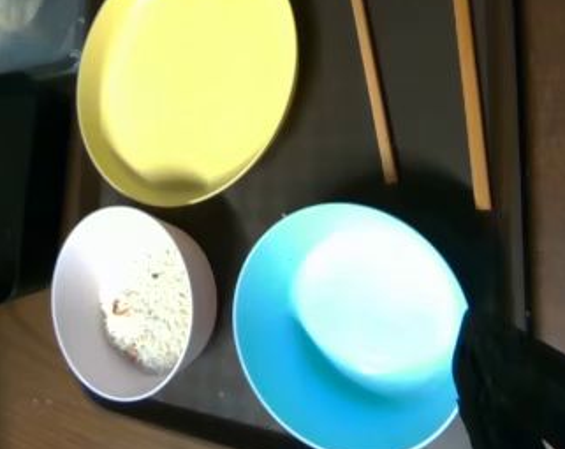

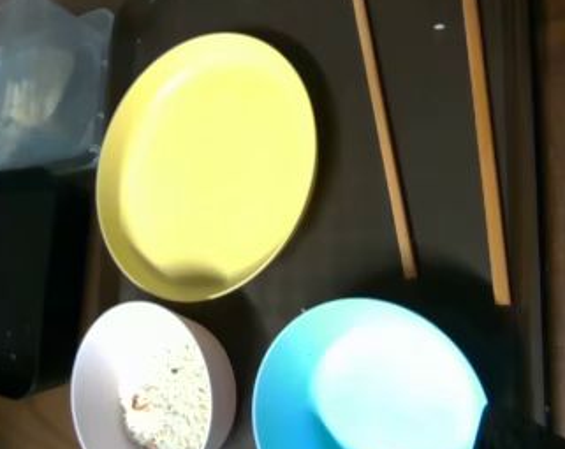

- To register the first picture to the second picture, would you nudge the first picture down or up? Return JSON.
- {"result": "down"}
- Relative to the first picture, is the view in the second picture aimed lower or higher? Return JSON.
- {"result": "higher"}
